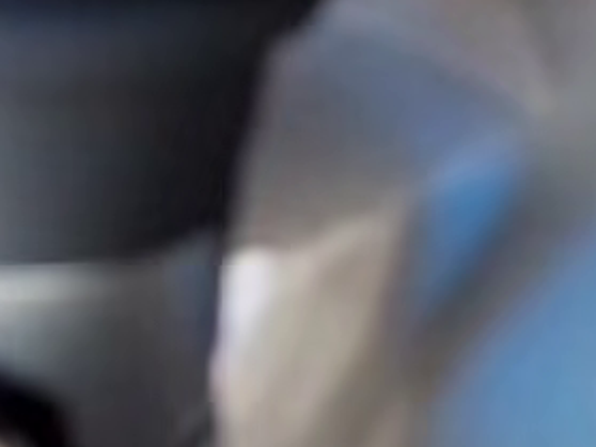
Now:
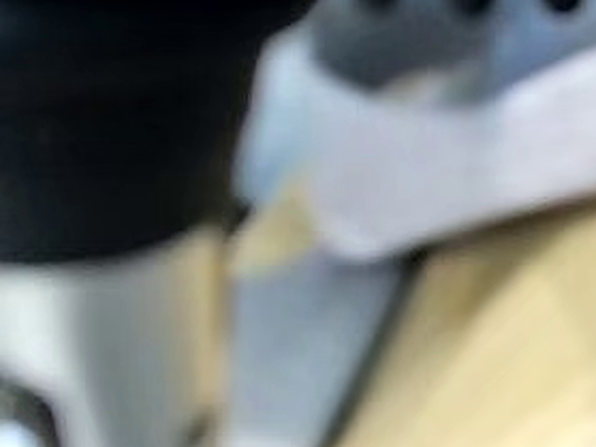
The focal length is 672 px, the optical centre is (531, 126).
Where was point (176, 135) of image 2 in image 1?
on the gripper
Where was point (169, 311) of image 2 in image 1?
moved
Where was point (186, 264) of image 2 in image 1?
on the gripper
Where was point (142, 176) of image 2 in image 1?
on the gripper
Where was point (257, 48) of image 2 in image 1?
on the gripper
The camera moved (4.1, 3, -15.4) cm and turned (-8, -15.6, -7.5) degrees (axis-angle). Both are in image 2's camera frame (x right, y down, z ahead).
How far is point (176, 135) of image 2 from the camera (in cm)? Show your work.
In image 1: it moves with the camera, so can't triangulate
Depth ≈ 6.4 cm
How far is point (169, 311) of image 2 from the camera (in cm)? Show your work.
In image 1: it moved, so can't triangulate
Depth ≈ 7.7 cm
